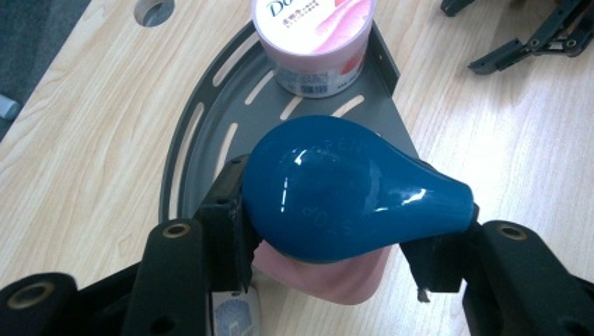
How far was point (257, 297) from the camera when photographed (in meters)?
0.249

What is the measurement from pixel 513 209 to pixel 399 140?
4.16 inches

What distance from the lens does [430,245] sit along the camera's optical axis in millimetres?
82

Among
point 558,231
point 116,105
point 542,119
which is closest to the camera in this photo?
point 558,231

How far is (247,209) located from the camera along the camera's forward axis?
8.3 cm

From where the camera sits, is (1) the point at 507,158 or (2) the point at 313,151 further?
(1) the point at 507,158

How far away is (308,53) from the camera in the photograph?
0.735ft

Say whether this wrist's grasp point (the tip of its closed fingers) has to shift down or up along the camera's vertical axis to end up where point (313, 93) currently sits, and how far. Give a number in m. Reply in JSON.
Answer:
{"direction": "up", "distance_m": 0.076}

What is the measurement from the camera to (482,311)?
6.8 centimetres

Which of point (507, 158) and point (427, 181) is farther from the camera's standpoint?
point (507, 158)

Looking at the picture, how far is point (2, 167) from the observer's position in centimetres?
32.0

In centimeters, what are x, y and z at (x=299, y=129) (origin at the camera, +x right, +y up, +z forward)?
(0.1, 1.0, 8.2)

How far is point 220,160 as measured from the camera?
11.32 inches

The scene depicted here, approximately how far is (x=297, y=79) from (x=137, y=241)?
0.207 metres

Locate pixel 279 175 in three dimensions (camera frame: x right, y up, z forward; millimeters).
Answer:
(-5, -2, 78)

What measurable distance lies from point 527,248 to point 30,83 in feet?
4.980

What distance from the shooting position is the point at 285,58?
0.767 feet

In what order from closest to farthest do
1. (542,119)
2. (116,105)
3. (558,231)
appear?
1. (558,231)
2. (542,119)
3. (116,105)

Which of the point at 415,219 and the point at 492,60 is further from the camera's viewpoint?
the point at 492,60

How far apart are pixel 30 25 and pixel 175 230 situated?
1.625m

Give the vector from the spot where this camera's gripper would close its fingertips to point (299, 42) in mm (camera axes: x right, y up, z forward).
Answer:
(-8, 101, 114)

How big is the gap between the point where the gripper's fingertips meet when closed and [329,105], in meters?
0.188

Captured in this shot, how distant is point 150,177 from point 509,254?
29.7 cm

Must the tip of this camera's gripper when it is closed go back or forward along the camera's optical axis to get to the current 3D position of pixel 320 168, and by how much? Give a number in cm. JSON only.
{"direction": "back", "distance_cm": 3.7}

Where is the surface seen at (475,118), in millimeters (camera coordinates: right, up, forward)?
(158, 44, 268)

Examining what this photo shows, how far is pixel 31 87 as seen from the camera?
1.112m

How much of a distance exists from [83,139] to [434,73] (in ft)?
1.177
